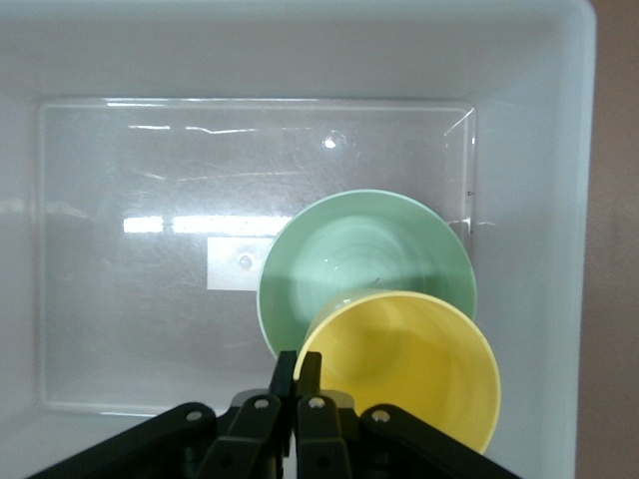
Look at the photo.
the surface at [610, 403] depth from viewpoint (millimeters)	255
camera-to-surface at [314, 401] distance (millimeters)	119
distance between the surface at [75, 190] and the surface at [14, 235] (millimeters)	46
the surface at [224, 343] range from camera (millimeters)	262
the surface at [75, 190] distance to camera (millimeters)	261
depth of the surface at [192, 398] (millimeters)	264
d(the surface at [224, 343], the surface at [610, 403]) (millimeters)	261
